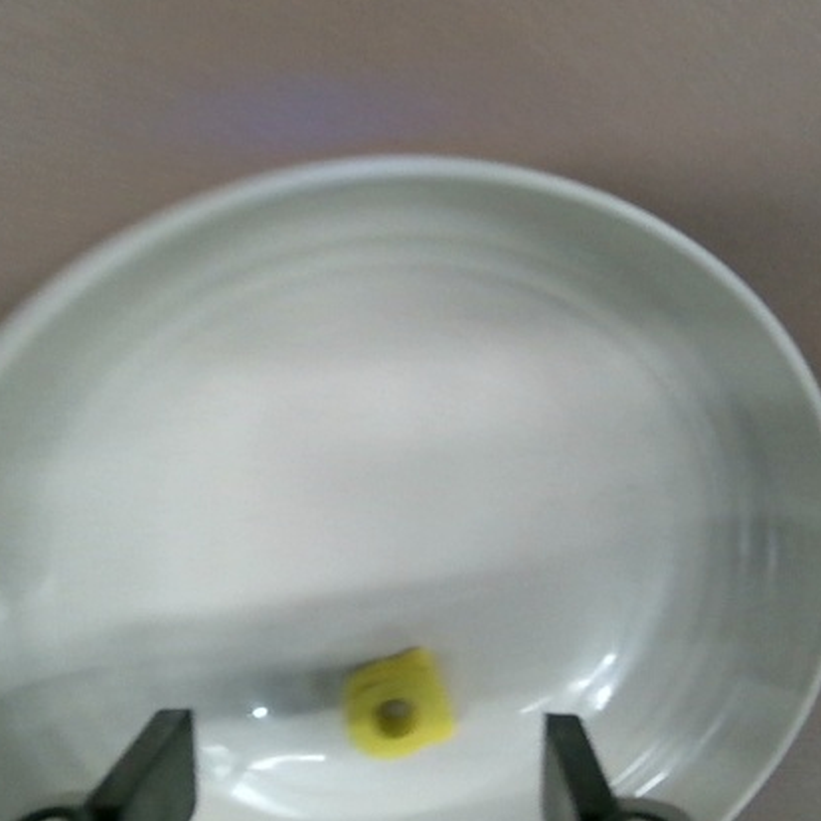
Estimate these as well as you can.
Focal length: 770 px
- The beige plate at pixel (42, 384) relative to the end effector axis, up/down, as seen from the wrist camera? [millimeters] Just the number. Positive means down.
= -77
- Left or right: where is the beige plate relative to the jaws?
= left
